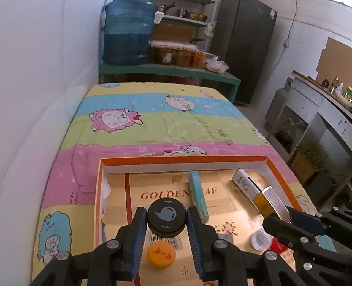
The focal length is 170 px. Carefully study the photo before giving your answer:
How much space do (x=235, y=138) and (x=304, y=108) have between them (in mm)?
1126

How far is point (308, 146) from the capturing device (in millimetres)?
1074

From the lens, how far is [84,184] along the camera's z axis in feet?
0.70

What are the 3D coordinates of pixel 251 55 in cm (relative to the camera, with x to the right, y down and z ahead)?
(91.2, -109.1, 173.4)

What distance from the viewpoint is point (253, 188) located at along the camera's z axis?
232 millimetres

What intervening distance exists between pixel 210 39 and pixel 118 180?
203.5cm

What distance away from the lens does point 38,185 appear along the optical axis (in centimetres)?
18.1

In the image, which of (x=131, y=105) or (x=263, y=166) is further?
(x=131, y=105)

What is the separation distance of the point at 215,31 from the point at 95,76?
1740 mm

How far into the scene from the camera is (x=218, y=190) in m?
0.25

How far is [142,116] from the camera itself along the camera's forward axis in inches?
15.31

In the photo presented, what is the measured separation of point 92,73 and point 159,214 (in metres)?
0.68

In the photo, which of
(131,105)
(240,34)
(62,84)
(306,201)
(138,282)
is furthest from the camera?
(240,34)

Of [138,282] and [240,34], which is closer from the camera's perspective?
[138,282]

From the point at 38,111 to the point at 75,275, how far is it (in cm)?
24.8

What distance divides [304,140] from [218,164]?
1243mm

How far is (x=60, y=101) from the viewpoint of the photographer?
0.28 metres

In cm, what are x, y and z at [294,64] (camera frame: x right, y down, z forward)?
(141.1, -99.6, 149.3)

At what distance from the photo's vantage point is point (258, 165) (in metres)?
0.30

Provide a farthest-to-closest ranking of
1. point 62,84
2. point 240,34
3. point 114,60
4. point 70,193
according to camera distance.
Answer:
point 240,34, point 114,60, point 62,84, point 70,193

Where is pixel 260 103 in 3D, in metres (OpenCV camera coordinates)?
(1.159, -0.579, 2.080)

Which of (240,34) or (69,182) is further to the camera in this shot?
(240,34)

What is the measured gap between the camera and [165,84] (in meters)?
0.61
